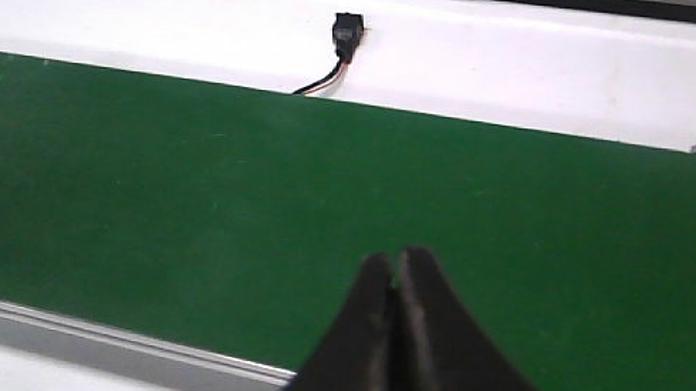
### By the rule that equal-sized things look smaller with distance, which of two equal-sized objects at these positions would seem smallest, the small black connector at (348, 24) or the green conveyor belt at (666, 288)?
The small black connector.

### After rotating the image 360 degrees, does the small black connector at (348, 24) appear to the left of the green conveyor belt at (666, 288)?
Yes.

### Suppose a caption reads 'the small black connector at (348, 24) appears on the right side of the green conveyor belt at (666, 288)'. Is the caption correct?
No.

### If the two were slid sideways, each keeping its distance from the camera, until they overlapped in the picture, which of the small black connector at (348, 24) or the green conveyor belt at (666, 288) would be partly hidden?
The small black connector.

